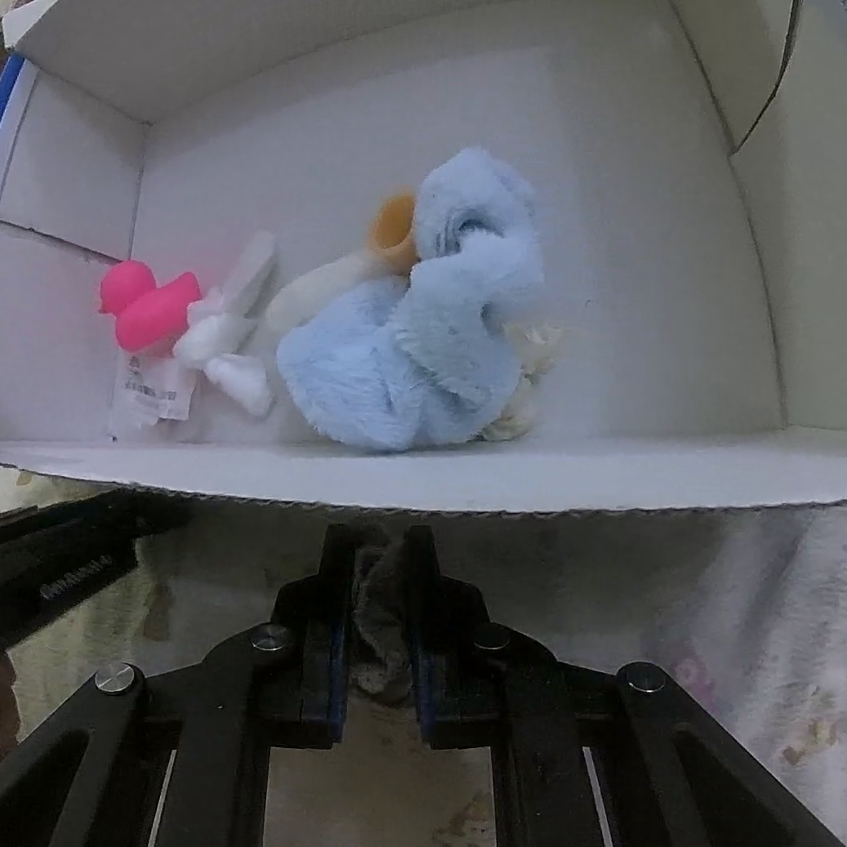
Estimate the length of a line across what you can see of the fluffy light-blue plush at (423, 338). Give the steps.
Actual span: about 7.5 cm
Edge pixels: (334, 440), (534, 215)
Span in the image = sqrt((534 - 334)^2 + (440 - 215)^2) = 301 px
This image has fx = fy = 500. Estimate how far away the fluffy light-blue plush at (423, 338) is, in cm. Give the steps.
Distance from the camera = focal length * actual span / span in the image = 500 * 7.5 / 301 = 12.5 cm
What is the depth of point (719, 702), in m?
0.110
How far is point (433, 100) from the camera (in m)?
0.193
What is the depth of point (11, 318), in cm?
19.9
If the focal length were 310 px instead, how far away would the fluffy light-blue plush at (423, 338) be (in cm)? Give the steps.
Distance from the camera = focal length * actual span / span in the image = 310 * 7.5 / 301 = 7.7 cm
